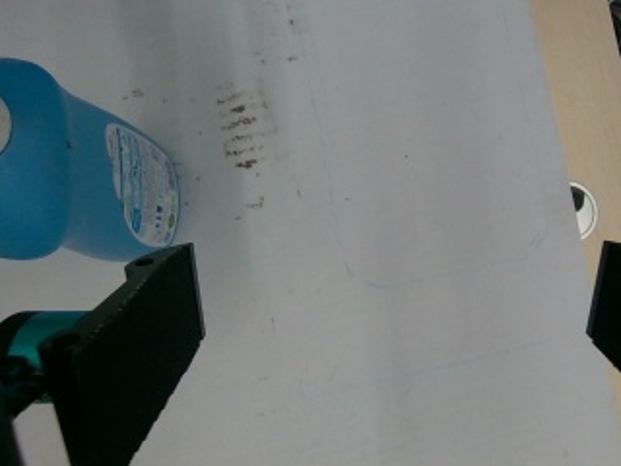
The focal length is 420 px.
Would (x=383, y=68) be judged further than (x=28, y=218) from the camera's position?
Yes

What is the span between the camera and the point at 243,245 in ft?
1.113

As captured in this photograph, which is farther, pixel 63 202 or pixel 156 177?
pixel 156 177

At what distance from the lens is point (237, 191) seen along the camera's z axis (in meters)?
0.342

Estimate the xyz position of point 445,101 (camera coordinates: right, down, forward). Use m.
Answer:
(0.114, -0.111, 0.347)

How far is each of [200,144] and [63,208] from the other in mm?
169

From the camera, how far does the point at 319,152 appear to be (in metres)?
0.344

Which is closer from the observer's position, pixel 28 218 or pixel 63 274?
pixel 28 218

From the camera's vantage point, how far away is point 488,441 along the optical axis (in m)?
0.325

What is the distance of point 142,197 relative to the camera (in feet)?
0.887

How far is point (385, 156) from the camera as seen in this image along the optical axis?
34.4 centimetres

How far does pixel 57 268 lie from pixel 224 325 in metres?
0.134

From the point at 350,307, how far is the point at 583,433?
0.716 ft

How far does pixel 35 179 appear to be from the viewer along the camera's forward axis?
178mm

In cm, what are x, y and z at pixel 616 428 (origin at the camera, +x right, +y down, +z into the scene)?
(25.2, 16.1, 32.4)

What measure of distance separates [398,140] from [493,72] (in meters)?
0.105

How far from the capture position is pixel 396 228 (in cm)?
33.9

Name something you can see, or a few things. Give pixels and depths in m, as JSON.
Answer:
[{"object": "bottle", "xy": [55, 183], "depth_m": 0.183}]
